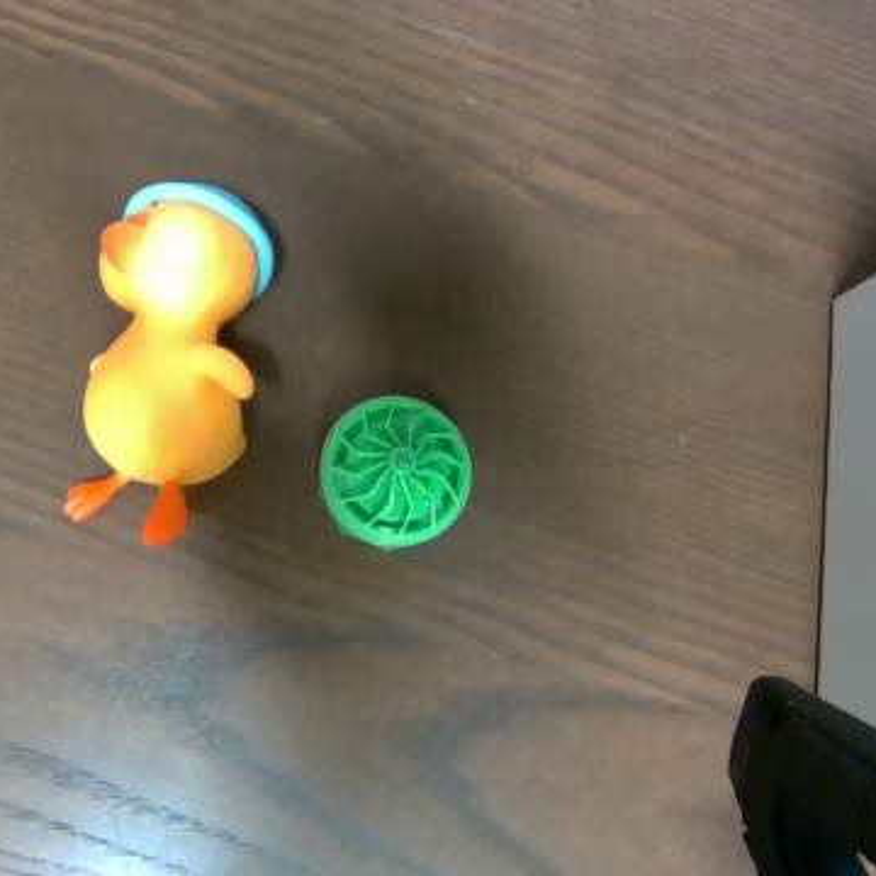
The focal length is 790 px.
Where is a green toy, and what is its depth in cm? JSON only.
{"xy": [397, 453], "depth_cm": 26.5}
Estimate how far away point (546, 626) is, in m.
0.286
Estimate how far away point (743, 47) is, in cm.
35.6
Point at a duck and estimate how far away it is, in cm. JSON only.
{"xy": [186, 259], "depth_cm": 25.5}
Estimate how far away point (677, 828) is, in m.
0.275
